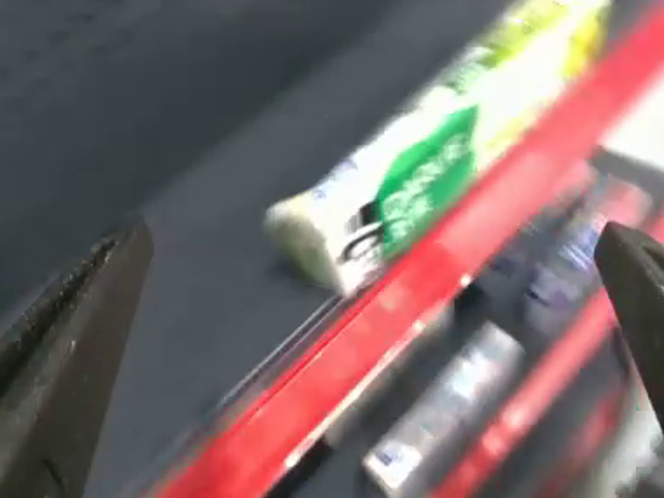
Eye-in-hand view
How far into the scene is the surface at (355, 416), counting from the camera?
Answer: 661 mm
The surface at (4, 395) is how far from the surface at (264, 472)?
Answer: 207 mm
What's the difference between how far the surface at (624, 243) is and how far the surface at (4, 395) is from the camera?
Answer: 37 mm
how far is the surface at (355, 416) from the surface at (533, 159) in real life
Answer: 428 mm
